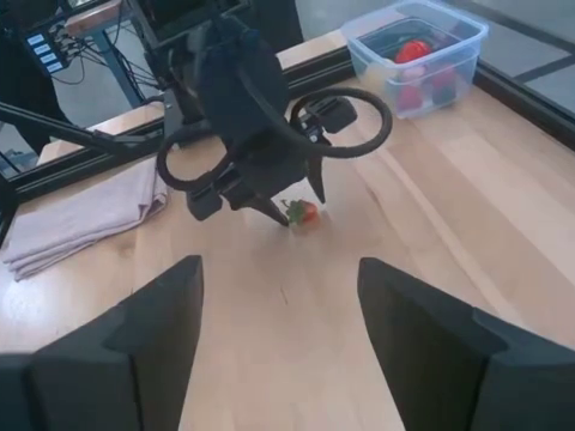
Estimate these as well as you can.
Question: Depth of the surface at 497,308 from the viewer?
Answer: 12.5 inches

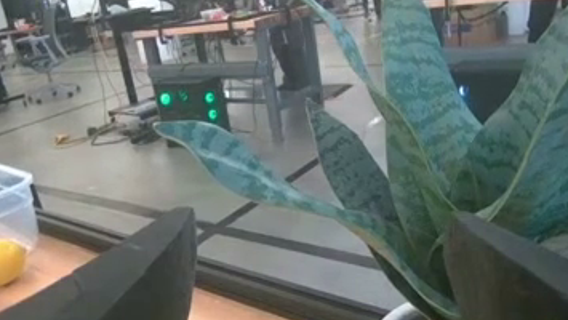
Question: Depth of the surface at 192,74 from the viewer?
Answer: 141.5 inches

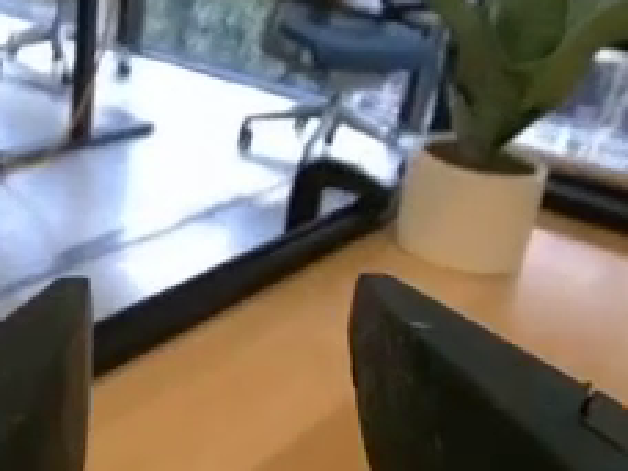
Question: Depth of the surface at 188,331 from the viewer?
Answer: 20.9 inches

